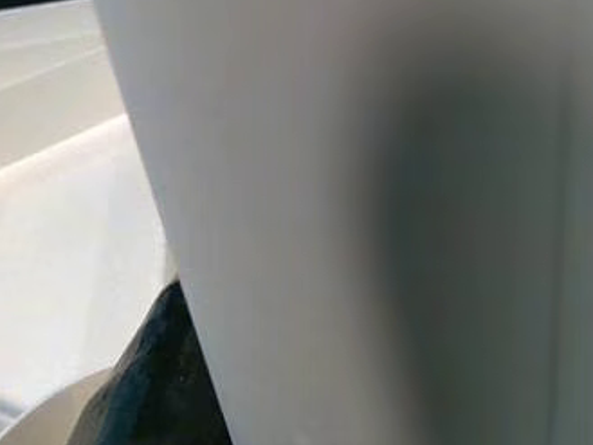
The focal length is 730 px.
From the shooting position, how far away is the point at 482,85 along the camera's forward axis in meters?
0.045

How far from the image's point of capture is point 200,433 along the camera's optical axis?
0.061 metres

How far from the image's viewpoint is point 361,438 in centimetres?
5.4

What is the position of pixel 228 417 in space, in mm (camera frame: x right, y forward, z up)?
(-5, 61, -15)

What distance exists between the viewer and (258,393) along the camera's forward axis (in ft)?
0.183

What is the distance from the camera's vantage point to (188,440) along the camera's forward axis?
0.061 metres

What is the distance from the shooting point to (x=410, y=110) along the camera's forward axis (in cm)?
4.6

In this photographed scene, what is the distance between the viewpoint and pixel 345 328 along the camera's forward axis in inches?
2.03

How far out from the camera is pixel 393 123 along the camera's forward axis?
0.152 feet

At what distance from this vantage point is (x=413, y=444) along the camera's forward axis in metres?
0.054
